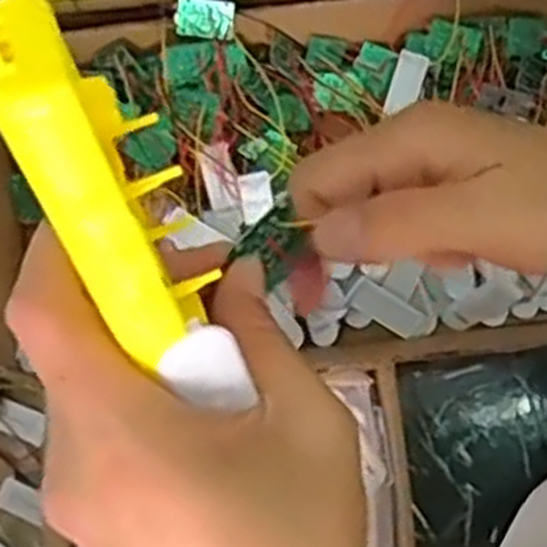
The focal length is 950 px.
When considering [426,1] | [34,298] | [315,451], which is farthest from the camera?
[426,1]

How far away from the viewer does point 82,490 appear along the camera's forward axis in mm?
236

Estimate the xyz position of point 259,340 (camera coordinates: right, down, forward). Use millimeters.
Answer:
(-4, 19, 273)

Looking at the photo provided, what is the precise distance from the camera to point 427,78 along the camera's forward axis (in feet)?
2.034

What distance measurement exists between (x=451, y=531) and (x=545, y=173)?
1.240 ft

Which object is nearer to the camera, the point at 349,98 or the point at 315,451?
the point at 315,451

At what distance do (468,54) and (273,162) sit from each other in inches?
5.83

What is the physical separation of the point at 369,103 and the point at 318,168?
0.323 meters

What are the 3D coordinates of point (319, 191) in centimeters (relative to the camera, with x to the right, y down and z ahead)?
(1.5, -2.7, 31.5)

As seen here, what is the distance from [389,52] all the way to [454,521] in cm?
31.1

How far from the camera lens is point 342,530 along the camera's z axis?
0.257 m

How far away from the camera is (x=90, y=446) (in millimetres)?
231

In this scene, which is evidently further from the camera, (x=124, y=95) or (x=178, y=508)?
(x=124, y=95)

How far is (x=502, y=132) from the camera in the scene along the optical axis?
0.307 metres

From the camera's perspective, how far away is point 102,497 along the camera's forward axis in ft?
0.770

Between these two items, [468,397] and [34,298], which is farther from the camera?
[468,397]

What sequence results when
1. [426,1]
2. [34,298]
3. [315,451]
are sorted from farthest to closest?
[426,1], [315,451], [34,298]

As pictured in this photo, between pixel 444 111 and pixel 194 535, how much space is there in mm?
163

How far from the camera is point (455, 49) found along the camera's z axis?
2.005 ft

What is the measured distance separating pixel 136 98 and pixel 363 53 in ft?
0.506

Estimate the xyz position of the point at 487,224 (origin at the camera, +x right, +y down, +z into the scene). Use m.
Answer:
(0.066, -0.015, 0.290)

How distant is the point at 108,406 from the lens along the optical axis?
22.8 cm

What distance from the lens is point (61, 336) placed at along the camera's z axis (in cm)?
22.9
